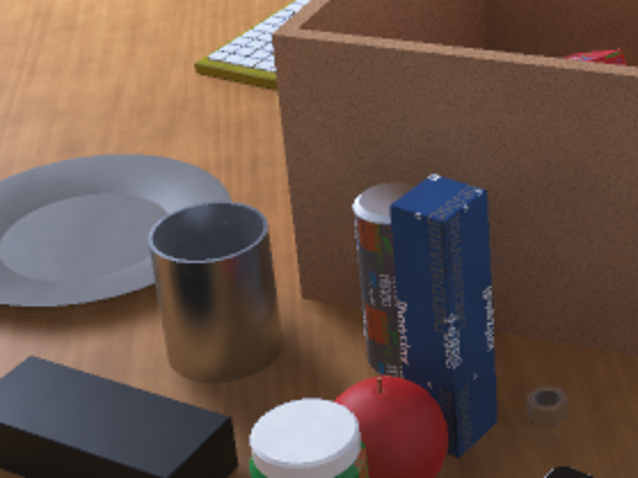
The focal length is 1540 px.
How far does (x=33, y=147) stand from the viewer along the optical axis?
4.768 feet

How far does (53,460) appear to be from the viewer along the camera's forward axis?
1.014 meters

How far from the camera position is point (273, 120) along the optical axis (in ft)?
4.785

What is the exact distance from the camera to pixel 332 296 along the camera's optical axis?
1178 millimetres

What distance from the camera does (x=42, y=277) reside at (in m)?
1.247

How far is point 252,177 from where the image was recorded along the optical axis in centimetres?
136.6

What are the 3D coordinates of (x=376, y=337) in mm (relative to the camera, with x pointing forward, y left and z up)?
(1076, -40, -68)

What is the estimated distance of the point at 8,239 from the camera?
4.280 feet

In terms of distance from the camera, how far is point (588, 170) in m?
1.024

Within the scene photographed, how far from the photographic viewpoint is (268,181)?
4.449 feet
